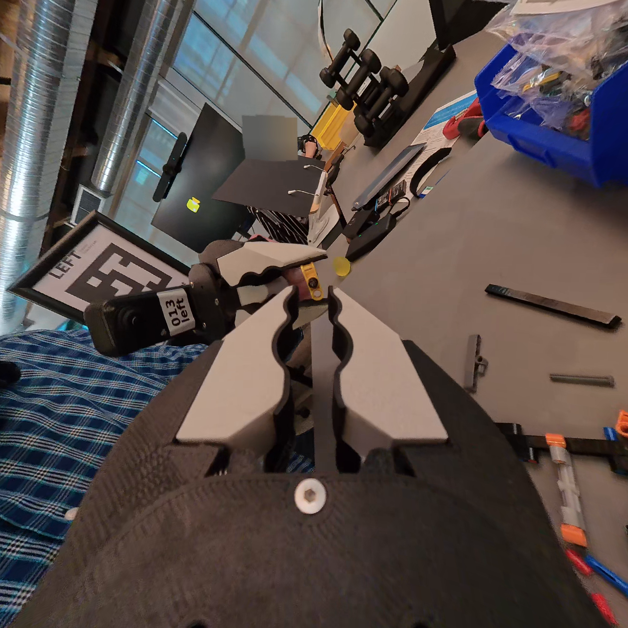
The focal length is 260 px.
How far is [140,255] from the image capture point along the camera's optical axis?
2.178ft

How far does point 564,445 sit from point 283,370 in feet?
0.63

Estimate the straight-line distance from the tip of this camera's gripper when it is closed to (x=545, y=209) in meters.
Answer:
0.28

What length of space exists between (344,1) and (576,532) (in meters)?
5.41

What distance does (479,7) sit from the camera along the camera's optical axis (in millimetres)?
744

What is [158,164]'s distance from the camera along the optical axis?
4.33m

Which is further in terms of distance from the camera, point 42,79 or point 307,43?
point 307,43

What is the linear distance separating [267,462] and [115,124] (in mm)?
4917

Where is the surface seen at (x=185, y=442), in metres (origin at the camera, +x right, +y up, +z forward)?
(-0.030, -0.030, 0.062)

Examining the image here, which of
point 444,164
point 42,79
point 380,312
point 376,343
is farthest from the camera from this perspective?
point 42,79

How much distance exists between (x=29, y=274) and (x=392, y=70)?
107.1cm

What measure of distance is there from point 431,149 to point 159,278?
72.3cm

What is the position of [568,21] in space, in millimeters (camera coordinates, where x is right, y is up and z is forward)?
(211, 242, 218)

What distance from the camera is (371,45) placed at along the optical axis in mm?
3693

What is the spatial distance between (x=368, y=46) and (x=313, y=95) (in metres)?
0.94

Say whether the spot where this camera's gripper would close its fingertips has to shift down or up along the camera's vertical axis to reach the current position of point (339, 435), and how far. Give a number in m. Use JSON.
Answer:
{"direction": "down", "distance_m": 0.051}

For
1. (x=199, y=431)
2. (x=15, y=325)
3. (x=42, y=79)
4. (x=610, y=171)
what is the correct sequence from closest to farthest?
1. (x=199, y=431)
2. (x=610, y=171)
3. (x=42, y=79)
4. (x=15, y=325)

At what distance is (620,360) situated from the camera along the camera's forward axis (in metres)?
0.17

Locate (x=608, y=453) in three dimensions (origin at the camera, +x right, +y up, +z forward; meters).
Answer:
(0.167, -0.079, 0.150)

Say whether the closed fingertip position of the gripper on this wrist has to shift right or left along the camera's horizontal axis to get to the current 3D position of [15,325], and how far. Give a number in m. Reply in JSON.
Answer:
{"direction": "left", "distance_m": 3.926}

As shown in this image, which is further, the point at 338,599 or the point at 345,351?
the point at 345,351

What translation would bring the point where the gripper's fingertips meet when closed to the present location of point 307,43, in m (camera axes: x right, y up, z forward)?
(-0.095, 3.773, 3.543)

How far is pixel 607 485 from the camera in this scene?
14.9 cm

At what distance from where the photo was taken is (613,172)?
0.20 meters

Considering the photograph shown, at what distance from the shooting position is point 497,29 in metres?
0.27

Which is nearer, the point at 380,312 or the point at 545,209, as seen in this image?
the point at 545,209

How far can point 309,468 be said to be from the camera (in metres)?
0.37
